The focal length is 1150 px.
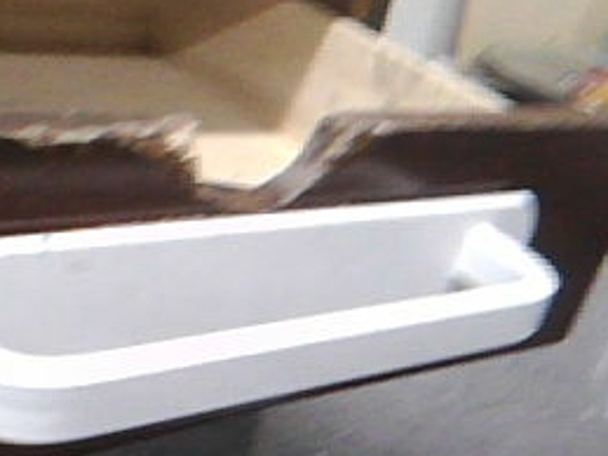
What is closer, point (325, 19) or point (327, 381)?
point (327, 381)

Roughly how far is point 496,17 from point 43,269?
1179mm

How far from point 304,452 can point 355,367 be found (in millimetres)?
234

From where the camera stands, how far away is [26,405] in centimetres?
19.7

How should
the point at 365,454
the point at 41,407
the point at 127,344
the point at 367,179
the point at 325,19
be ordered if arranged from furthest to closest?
the point at 365,454 → the point at 325,19 → the point at 367,179 → the point at 127,344 → the point at 41,407

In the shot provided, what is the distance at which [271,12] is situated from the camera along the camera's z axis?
484 millimetres

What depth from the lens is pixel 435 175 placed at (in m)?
0.319

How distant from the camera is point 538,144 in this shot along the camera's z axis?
0.346 m

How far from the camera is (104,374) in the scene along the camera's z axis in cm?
20.8

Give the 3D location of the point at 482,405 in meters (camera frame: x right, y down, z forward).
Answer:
(0.086, 0.087, 0.576)

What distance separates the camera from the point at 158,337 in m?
0.254

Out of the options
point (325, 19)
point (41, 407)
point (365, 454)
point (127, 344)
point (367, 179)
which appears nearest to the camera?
point (41, 407)

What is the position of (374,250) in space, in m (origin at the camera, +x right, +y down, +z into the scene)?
(0.018, 0.006, 0.299)

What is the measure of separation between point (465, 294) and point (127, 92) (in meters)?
0.222

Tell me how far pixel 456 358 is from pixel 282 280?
0.062 meters

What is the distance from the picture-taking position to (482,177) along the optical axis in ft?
1.096

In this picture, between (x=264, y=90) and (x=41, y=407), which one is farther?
(x=264, y=90)

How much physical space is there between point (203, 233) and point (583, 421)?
1.262 ft

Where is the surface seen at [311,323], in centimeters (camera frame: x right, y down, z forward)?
(0.2, 2.1, 25.4)

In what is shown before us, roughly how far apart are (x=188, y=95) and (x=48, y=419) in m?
0.309

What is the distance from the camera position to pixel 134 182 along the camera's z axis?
24.2cm

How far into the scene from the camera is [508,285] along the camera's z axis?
30.8cm
